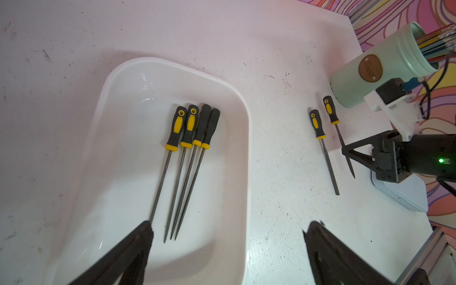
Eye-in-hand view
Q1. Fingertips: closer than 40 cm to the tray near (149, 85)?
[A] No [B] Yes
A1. B

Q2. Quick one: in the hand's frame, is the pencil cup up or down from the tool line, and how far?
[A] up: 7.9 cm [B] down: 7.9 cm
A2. A

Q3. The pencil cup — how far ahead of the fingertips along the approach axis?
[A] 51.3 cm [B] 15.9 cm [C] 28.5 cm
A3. C

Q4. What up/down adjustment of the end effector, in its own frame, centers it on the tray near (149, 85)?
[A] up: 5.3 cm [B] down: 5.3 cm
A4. A

